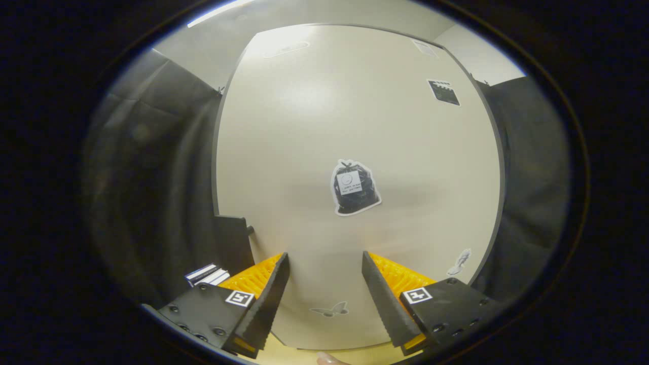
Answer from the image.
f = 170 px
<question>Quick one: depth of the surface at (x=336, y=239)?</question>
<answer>136 millimeters or so.</answer>
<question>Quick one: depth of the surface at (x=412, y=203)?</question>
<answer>133 millimeters or so.</answer>
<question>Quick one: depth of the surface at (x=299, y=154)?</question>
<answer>139 millimeters or so.</answer>
